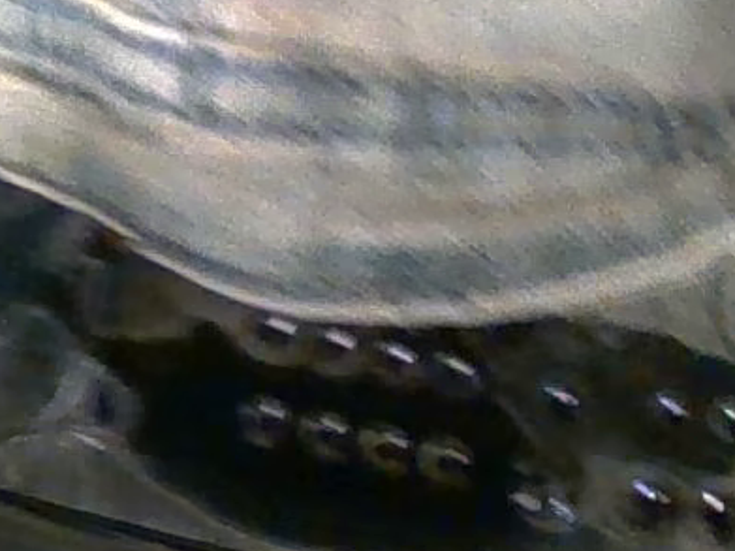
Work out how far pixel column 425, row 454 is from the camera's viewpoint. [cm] around 20.1 centimetres
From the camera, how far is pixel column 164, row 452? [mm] around 203 millimetres
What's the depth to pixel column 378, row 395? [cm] around 20.5 centimetres
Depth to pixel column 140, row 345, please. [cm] around 20.8 centimetres
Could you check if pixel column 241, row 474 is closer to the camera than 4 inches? nope
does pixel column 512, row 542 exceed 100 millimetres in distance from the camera yep
